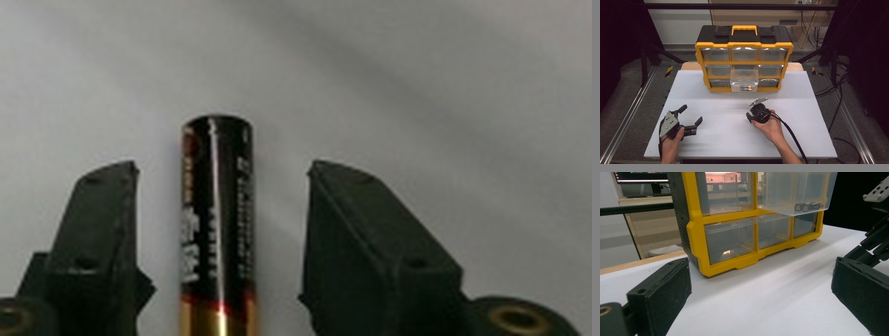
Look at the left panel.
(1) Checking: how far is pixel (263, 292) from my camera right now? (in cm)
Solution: 12.5
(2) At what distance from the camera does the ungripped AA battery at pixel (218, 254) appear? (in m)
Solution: 0.117
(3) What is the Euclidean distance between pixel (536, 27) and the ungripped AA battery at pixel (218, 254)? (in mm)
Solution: 86
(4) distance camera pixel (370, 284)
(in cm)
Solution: 7.8
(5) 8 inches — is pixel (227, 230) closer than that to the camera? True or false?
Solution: True
